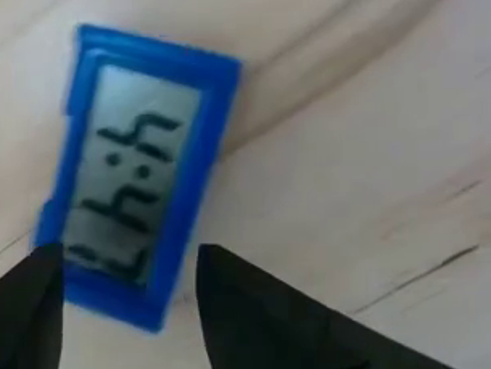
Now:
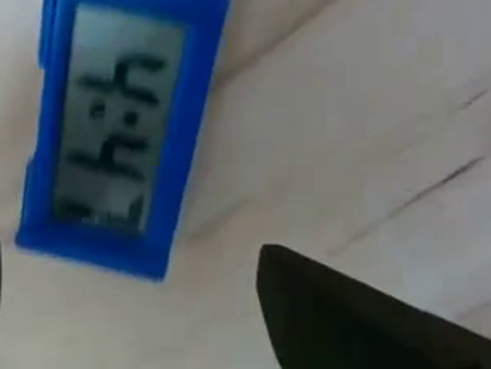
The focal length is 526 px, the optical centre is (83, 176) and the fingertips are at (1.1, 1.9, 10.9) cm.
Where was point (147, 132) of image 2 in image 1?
[157, 186]
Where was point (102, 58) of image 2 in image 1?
[121, 114]
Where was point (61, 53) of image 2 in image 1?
[83, 106]
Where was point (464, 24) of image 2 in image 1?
[459, 116]
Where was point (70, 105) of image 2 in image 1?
[87, 153]
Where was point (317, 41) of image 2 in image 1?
[320, 120]
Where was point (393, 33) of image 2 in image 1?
[392, 118]
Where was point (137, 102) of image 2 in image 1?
[150, 157]
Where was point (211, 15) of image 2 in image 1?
[223, 84]
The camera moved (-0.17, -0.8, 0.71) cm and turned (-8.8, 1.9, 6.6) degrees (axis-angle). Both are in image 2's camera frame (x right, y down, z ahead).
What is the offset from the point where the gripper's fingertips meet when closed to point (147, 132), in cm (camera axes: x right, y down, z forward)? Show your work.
In image 1: (157, 186)
Lens distortion: small
Without the rotation = (157, 186) rotated by (8.8, -1.9, -6.6) degrees = (136, 97)
Disparity in y = 97 − 132 = -35 px
Pixels from centre = 97 − 176 = -79 px
Depth = (focal length × move down − pixels from centre × move ahead) / disparity = (526 × (-0.8) − (-79) × 0.71) / (-35) = (-420.8 − (-56.09)) / (-35) = -364.71 / (-35) = 10.4 cm
Right of the camera = (x − centre x) × depth / focal length = (147 − 83) × 10.4 / 526 = 1.3 cm
Down from the camera = (y − centre y) × depth / focal length = (132 − 176) × 10.4 / 526 = -0.9 cm
Offset = (right, down, depth) − fingertips = (1.3, -0.9, 10.4) − (1.1, 1.9, 10.9) = (0.2, -2.8, -0.5) cm
If I closed now, would that point be between the fingertips? no
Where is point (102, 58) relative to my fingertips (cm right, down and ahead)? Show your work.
In image 1: (121, 114)
Lens distortion: small
Without the rotation = (121, 114) rotated by (8.8, -1.9, -6.6) degrees = (92, 27)
Disparity in y = 27 − 58 = -31 px
Pixels from centre = 27 − 176 = -149 px
Depth = (focal length × move down − pixels from centre × move ahead) / disparity = (526 × (-0.8) − (-149) × 0.71) / (-31) = (-420.8 − (-105.79)) / (-31) = -315.01 / (-31) = 10.2 cm
Right of the camera = (x − centre x) × depth / focal length = (102 − 83) × 10.2 / 526 = 0.4 cm
Down from the camera = (y − centre y) × depth / focal length = (58 − 176) × 10.2 / 526 = -2.3 cm
Offset = (right, down, depth) − fingertips = (0.4, -2.3, 10.2) − (1.1, 1.9, 10.9) = (-0.7, -4.2, -0.7) cm
If I closed now, would that point be between the fingertips? no
